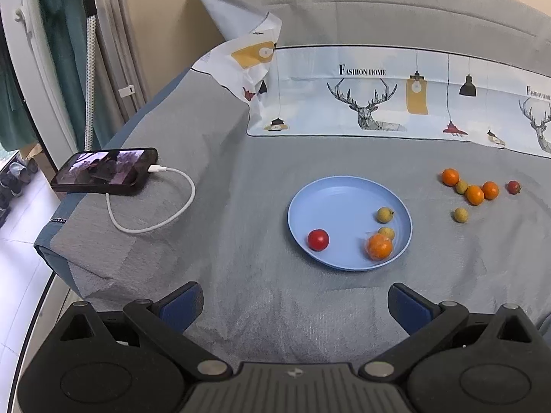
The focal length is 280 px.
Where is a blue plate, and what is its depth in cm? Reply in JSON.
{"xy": [336, 198], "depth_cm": 49.2}
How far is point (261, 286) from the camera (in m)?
0.38
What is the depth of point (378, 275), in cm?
39.2
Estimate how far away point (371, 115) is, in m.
0.71
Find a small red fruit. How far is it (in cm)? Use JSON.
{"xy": [513, 187], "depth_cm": 49.8}
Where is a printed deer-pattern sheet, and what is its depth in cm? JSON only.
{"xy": [382, 102], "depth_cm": 71.7}
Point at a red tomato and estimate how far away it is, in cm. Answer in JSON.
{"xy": [318, 239], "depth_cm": 41.0}
